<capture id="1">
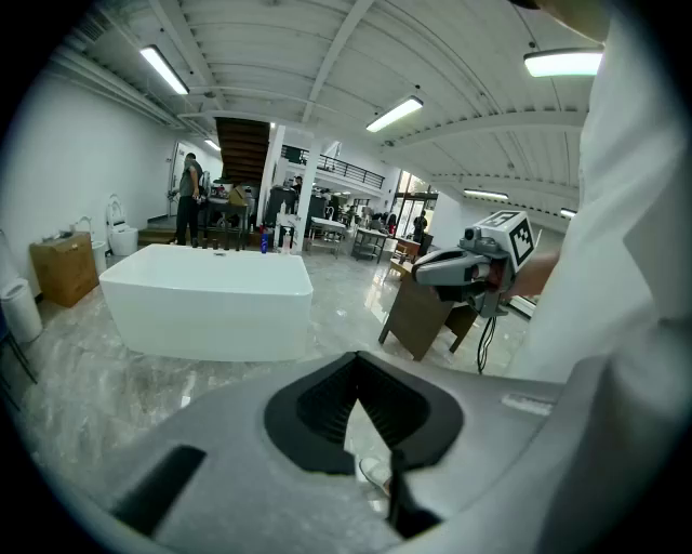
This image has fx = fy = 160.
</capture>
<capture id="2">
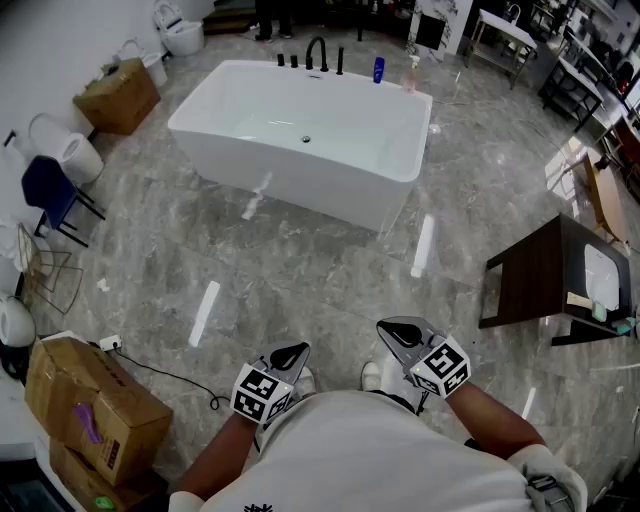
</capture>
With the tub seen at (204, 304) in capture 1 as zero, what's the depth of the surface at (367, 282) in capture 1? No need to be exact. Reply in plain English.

Just about 225 cm.

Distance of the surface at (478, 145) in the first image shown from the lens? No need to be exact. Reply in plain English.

It's roughly 195 cm from the lens.

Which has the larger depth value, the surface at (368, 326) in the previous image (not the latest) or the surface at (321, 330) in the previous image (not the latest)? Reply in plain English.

The surface at (368, 326) in the previous image (not the latest) is the farther one.

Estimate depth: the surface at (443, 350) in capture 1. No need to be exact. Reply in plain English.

157 cm.

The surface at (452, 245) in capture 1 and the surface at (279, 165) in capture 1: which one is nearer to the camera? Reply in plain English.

The surface at (279, 165) in capture 1 is closest.

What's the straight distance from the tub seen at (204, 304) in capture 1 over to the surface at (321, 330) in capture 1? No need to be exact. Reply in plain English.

Best guess: 105 cm.

